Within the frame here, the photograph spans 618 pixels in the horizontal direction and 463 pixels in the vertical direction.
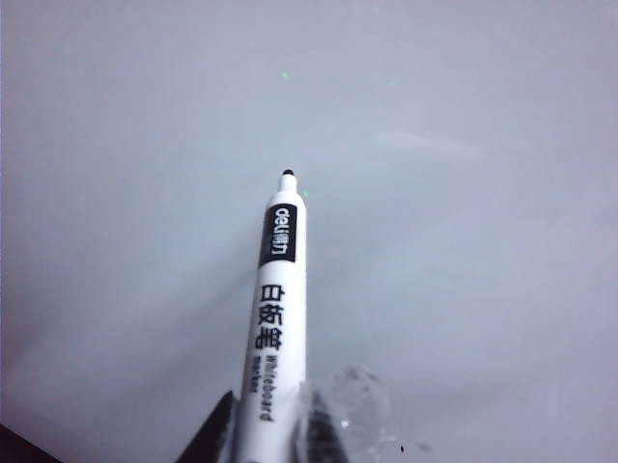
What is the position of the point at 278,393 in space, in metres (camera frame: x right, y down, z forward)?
(-0.007, 0.033, 0.090)

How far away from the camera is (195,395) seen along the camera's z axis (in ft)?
1.113

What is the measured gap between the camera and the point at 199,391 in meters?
0.335

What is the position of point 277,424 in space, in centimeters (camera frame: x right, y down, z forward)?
(-0.7, 3.8, 8.5)

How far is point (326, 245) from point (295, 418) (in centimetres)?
16.4

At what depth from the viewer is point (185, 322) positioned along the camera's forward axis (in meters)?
0.315

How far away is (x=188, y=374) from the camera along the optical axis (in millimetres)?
333

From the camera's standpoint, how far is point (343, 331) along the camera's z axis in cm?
25.7

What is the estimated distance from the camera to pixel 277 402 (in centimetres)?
8.8

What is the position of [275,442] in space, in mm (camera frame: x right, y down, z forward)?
(-7, 40, 83)

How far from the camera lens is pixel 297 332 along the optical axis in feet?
0.340

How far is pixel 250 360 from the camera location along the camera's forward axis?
9.7 centimetres

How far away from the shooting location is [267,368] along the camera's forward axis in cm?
9.4
